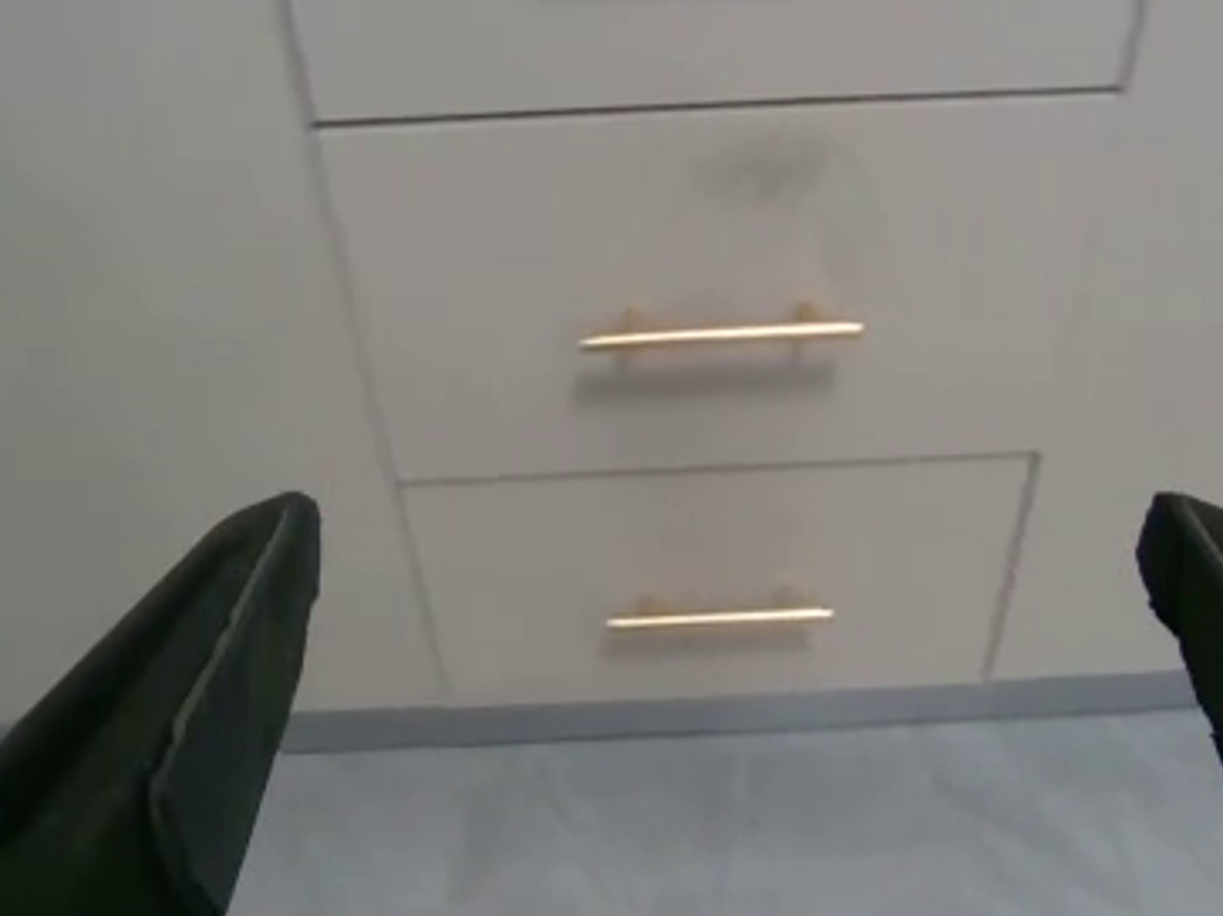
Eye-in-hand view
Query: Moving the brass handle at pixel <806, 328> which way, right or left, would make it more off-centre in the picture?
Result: Right
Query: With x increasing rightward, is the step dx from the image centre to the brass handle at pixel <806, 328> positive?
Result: Yes
